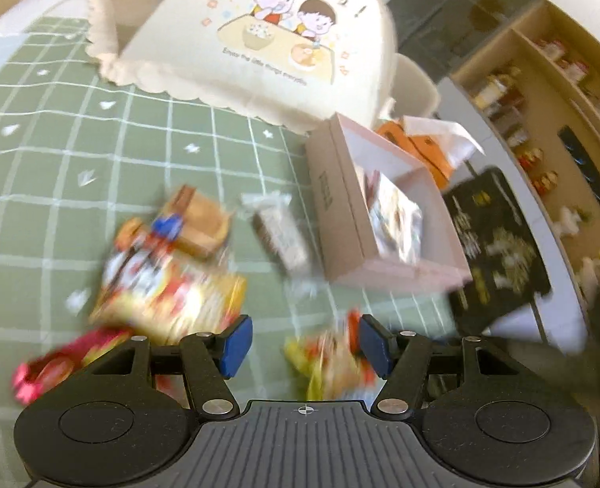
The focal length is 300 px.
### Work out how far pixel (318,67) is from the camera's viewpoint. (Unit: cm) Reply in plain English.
It's about 34.3 cm away.

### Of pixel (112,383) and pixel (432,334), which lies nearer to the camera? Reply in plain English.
Pixel (112,383), by the look of it.

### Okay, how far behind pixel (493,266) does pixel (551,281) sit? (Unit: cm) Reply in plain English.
Estimated 43.2 cm.

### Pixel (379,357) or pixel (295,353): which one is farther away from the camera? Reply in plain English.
Farther: pixel (295,353)

